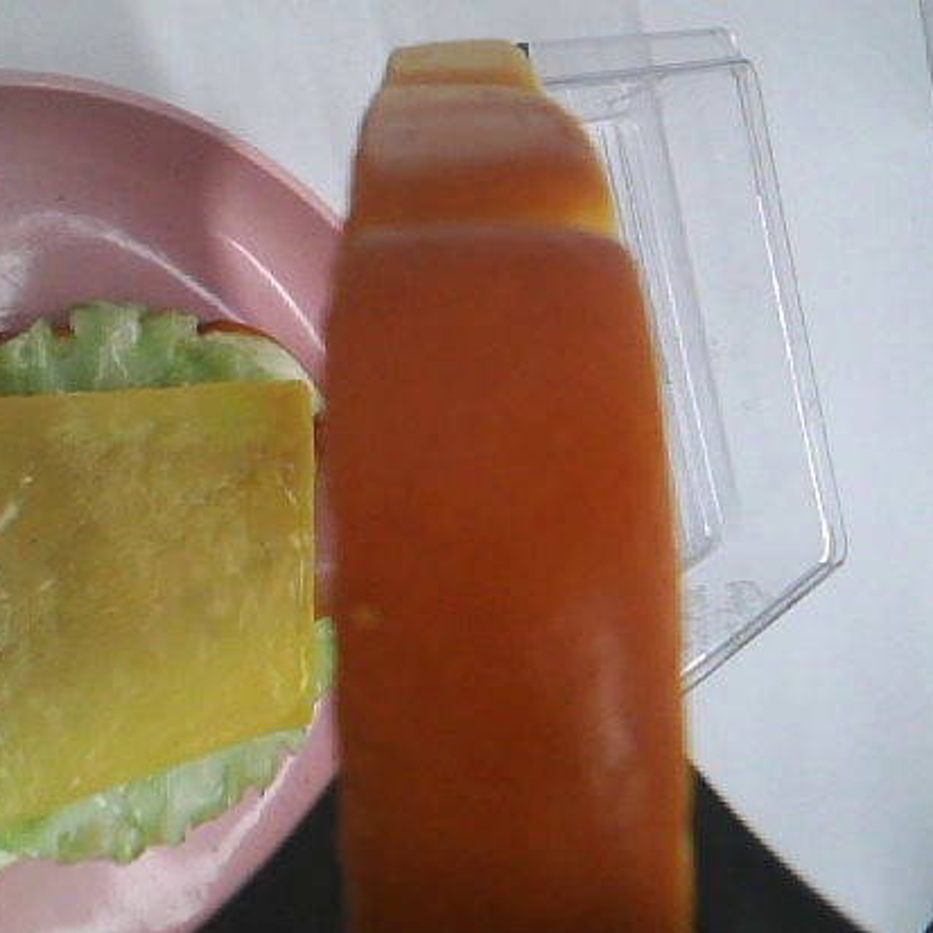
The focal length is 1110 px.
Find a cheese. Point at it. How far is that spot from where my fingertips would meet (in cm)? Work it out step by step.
Where the fingertips would meet: at (506, 785), depth ≈ 12.1 cm
Cheese: at (111, 543), depth ≈ 22.6 cm
Ahead = object depth - fingertip depth = 22.6 - 12.1 = 10.5 cm
Right of the fingertips ≈ -8.0 cm
Down from the fingertips ≈ -2.1 cm
Distance = √(ahead² + right² + down²) = √(10.5² + (-8.0)² + (-2.1)²) = 13.4 cm
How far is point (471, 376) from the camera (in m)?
0.061
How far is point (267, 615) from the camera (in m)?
0.252
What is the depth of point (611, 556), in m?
0.061
